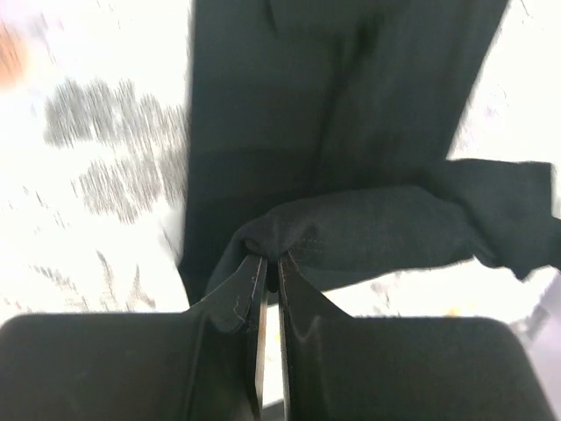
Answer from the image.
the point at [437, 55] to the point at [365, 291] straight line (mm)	228
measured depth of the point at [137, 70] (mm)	184
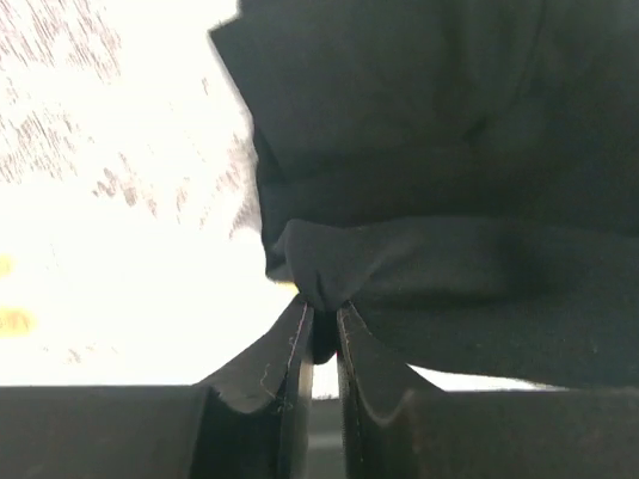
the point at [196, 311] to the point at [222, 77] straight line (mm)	147
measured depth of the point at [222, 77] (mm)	234
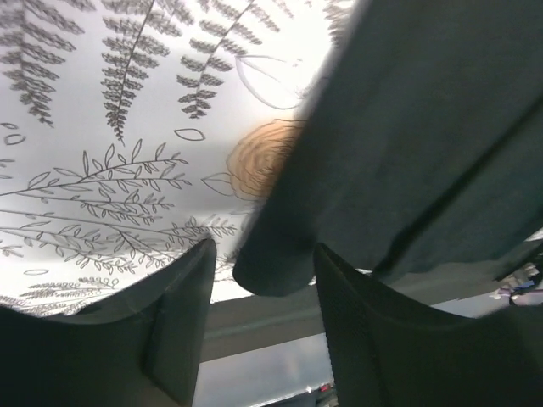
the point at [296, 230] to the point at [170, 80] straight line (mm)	85
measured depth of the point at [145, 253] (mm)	144
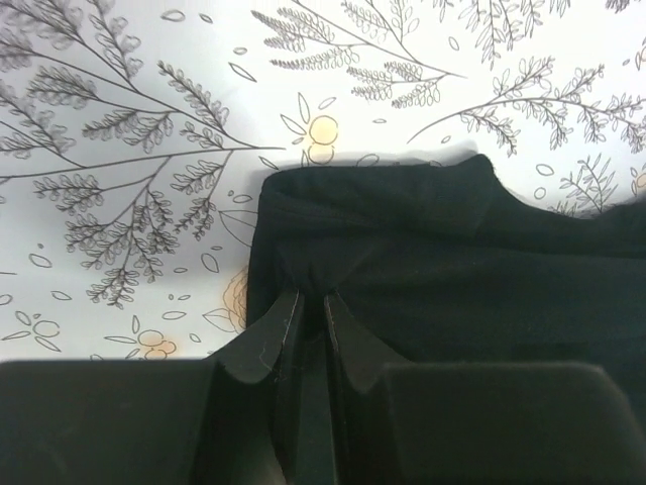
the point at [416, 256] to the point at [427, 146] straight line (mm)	44
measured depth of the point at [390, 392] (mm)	35
